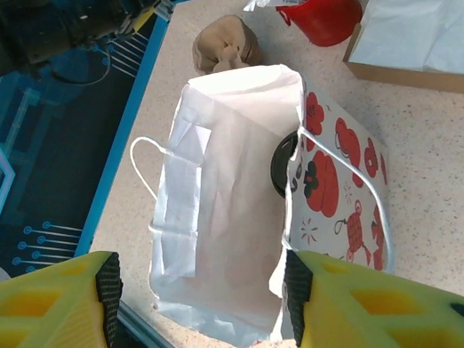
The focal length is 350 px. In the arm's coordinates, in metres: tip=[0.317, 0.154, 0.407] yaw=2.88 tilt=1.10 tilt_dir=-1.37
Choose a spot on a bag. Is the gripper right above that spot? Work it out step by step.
Bag: pixel (222, 214)
Where the gripper would land: (450, 298)
Gap right in the picture ≈ -0.161 m
Gap up in the picture ≈ 0.084 m
Picture right, in the arm's axes = (cos(yaw), sin(yaw)) = (cos(2.88), sin(2.88)) = (-0.966, 0.259)
Picture up, in the arm's axes = (-sin(yaw), cos(yaw)) = (-0.259, -0.966)
Move = gap right × picture right + gap up × picture up = -0.161 × (-0.966, 0.259) + 0.084 × (-0.259, -0.966) = (0.134, -0.123) m
Goal = tip + move = (0.317, 0.154) + (0.134, -0.123) = (0.451, 0.031) m
Length of the move = √(0.134² + (-0.123)²) = 0.182 m
Lined up (within 0.02 m)? 0.182 ≥ 0.02, so no
